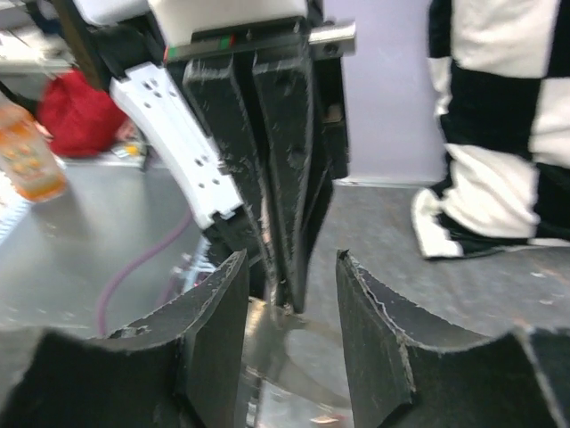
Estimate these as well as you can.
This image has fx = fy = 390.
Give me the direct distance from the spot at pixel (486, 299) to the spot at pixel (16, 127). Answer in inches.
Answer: approximately 29.8 in
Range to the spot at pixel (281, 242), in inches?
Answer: approximately 7.1 in
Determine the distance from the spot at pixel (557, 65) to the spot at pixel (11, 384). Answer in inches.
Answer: approximately 20.3 in
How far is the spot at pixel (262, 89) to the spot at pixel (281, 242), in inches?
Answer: approximately 2.8 in
